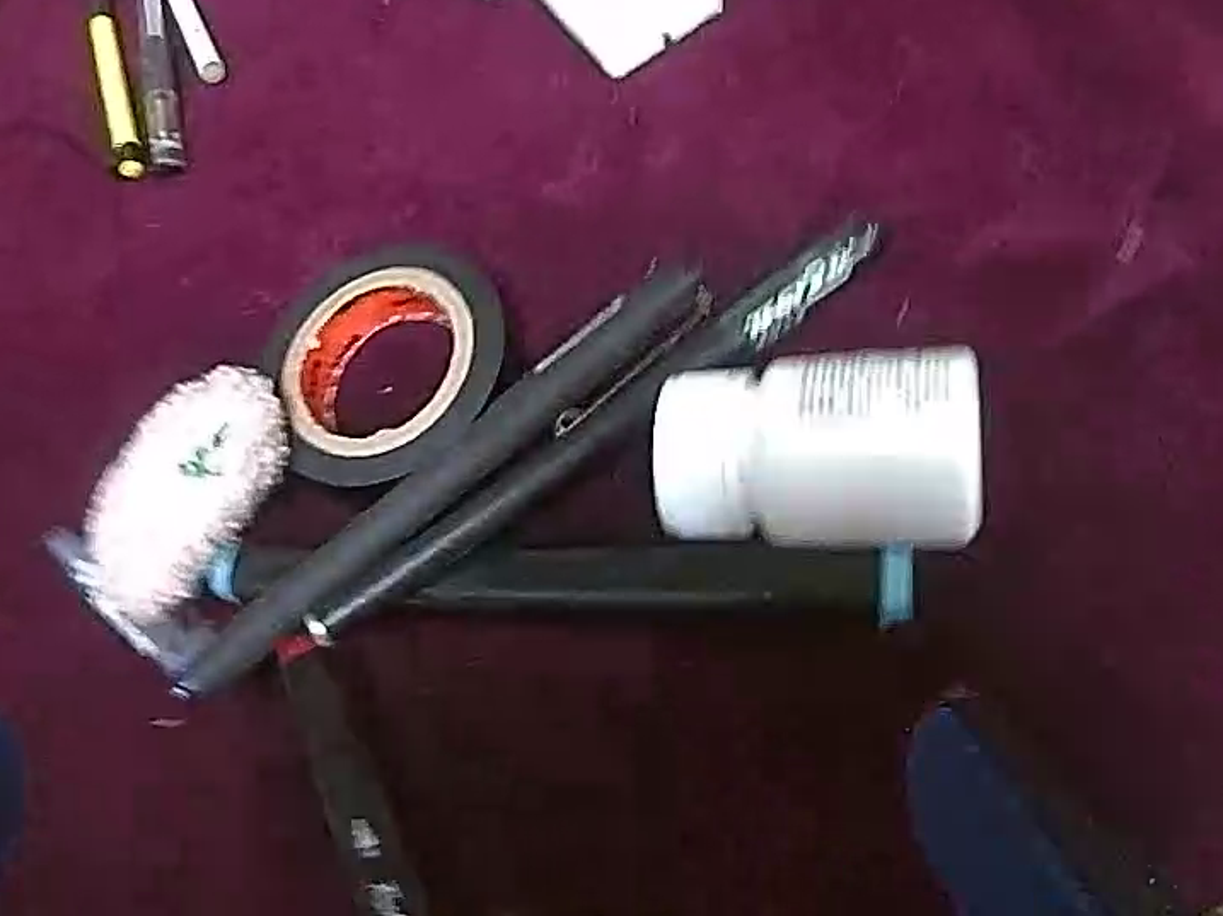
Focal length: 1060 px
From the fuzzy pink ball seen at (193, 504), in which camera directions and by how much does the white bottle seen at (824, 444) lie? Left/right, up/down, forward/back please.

right by 119 millimetres, up by 14 millimetres and back by 48 millimetres

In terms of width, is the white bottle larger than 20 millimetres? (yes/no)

yes

